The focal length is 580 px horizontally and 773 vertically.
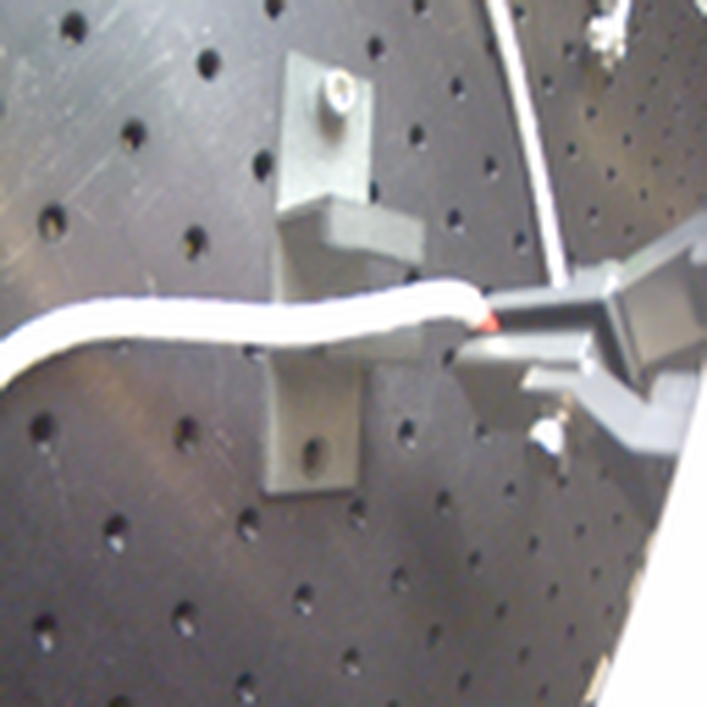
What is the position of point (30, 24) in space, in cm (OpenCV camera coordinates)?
(-7.4, -5.7, 10.9)

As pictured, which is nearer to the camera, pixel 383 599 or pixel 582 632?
pixel 383 599

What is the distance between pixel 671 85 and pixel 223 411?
306mm

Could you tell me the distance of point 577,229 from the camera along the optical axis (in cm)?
23.4

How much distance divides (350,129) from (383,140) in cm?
1.5

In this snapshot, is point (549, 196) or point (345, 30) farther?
point (549, 196)

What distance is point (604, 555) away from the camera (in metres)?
0.255

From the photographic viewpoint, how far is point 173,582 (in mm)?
133

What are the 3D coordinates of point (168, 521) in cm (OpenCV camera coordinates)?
(-4.6, 3.0, 13.3)

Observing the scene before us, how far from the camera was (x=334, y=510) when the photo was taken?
0.162m

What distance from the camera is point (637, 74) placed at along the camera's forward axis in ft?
0.899

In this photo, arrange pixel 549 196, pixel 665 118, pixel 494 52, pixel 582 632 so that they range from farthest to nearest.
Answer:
pixel 665 118, pixel 582 632, pixel 549 196, pixel 494 52

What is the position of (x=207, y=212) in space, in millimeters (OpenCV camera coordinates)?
(-37, -27, 138)

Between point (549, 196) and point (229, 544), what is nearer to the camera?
point (229, 544)

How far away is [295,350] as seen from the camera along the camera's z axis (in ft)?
0.487

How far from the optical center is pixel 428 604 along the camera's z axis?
185 millimetres

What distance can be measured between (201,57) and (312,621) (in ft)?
0.393

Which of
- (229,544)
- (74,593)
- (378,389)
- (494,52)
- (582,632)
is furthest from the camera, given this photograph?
(582,632)

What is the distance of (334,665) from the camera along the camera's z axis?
163 mm

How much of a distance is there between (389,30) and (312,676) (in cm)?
14.9

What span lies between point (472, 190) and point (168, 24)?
109 mm

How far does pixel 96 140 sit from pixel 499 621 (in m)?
0.183

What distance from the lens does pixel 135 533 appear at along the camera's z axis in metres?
0.128
